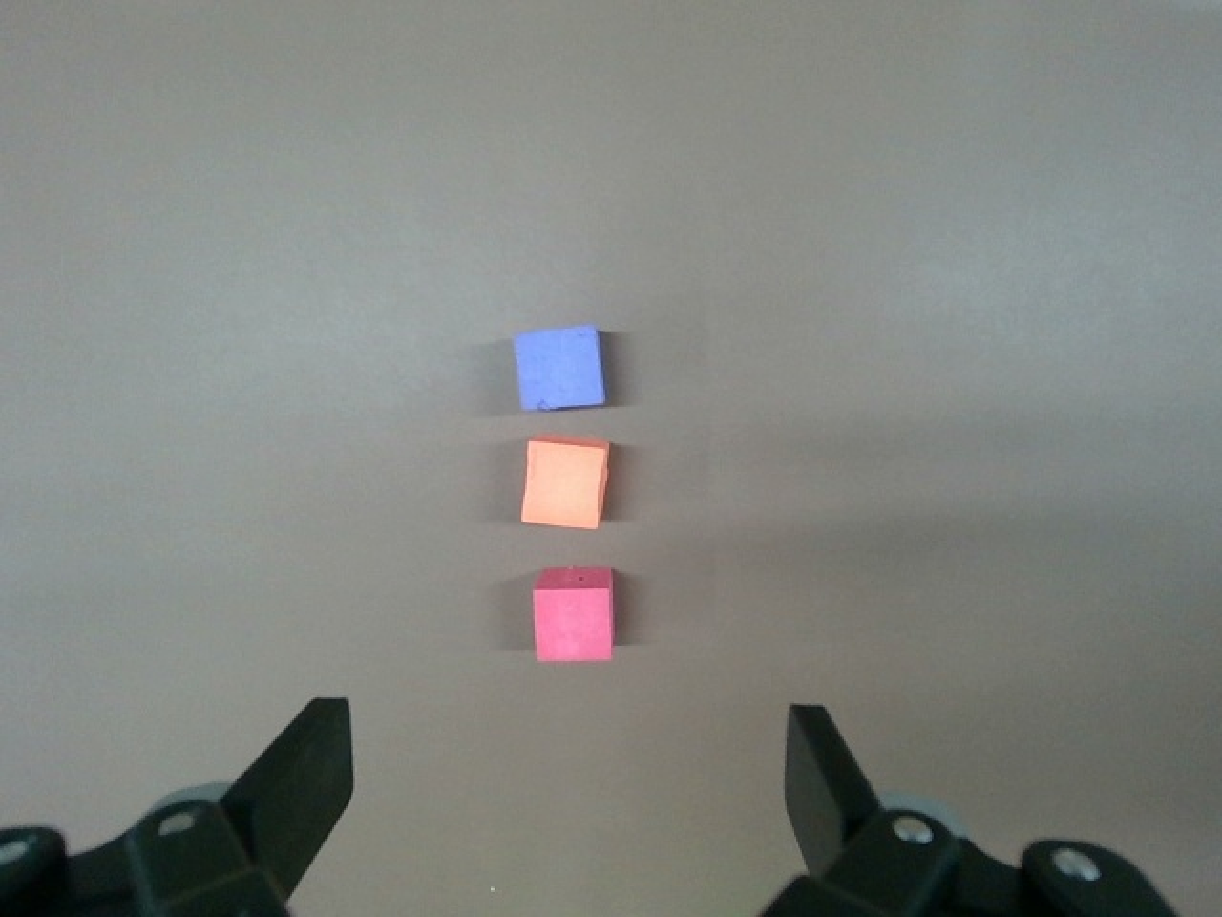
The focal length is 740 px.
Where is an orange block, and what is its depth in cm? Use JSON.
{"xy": [566, 469], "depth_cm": 57.3}
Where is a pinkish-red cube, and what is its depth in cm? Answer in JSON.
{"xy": [575, 631], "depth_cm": 58.7}
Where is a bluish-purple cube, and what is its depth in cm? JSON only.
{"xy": [558, 358], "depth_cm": 55.6}
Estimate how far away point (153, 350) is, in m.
0.622
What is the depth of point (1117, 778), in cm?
64.9
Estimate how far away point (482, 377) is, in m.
0.619
